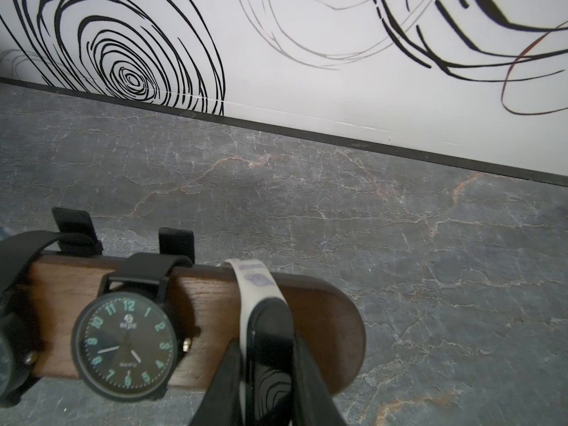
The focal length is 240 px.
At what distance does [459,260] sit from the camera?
0.30 metres

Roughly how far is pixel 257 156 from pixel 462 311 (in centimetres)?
29.4

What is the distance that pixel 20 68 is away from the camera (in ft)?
1.17

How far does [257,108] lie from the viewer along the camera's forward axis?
374mm

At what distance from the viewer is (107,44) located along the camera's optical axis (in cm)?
31.5

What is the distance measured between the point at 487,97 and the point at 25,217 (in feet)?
1.91

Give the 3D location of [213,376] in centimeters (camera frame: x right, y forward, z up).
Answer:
(-2.9, 9.4, -6.1)

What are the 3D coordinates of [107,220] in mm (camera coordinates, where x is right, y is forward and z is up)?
(-211, 267, -8)

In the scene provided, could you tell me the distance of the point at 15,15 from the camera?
0.960ft

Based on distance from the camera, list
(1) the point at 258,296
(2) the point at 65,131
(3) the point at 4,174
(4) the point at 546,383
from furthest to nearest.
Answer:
(2) the point at 65,131 > (3) the point at 4,174 > (4) the point at 546,383 > (1) the point at 258,296

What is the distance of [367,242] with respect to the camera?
0.972ft

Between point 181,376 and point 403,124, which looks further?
point 403,124

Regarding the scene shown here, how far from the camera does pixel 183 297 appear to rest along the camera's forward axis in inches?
3.76

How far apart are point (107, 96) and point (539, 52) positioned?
0.58 metres

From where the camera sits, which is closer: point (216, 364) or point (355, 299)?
point (216, 364)

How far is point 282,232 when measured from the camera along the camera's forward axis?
0.29 meters

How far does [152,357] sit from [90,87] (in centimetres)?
46.9

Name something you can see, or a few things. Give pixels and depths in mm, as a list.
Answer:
- watch (270, 318): 82 mm
